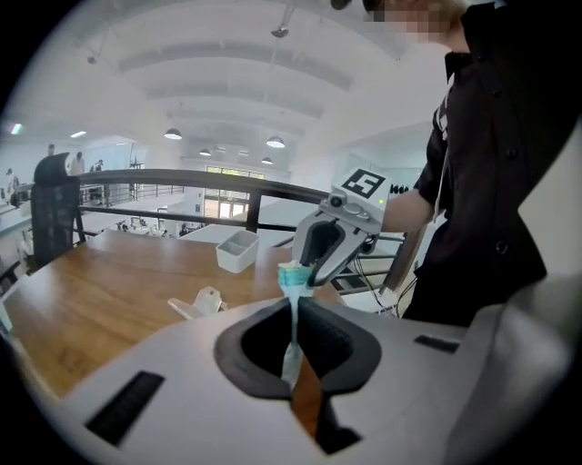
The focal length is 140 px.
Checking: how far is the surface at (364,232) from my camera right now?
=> 0.168 m
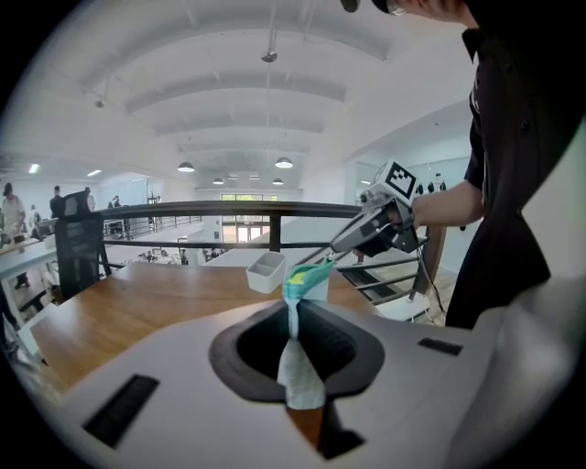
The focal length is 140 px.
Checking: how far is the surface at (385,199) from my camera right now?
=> 0.194 m
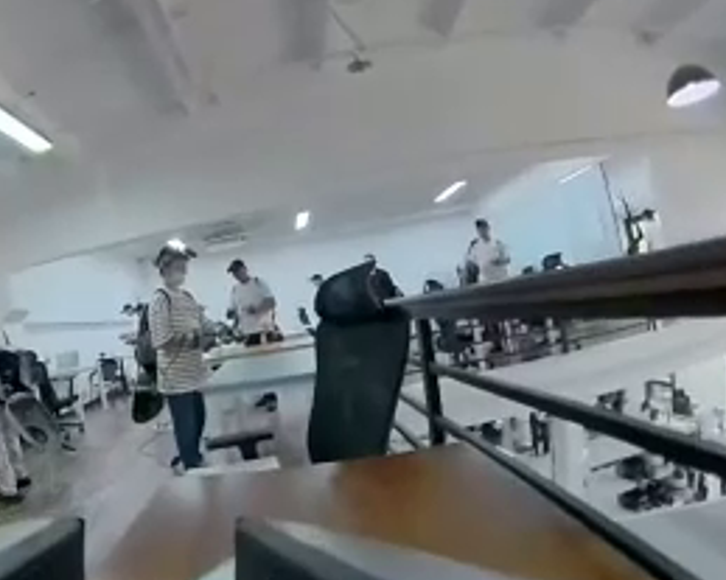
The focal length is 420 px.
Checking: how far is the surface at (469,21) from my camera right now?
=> 4.228 m
